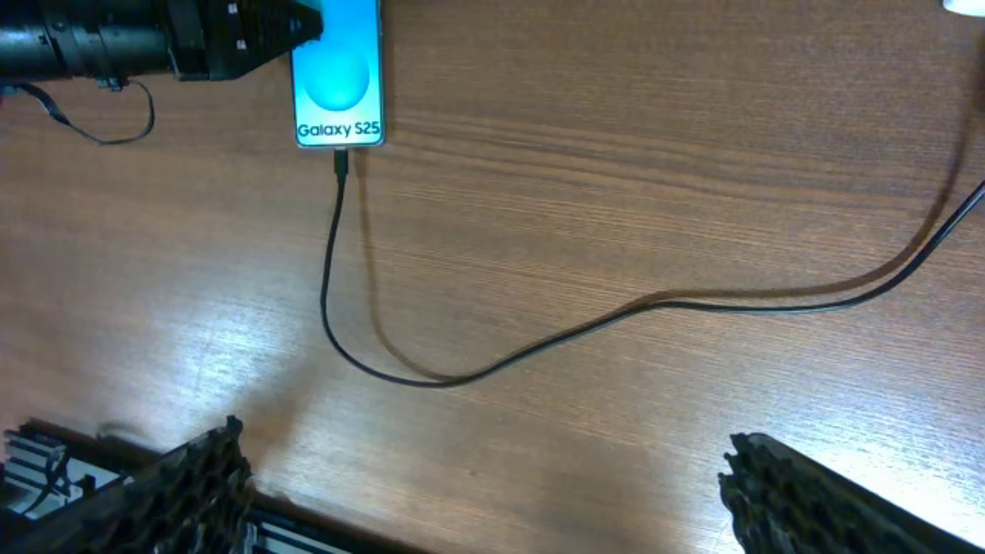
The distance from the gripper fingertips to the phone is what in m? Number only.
0.355
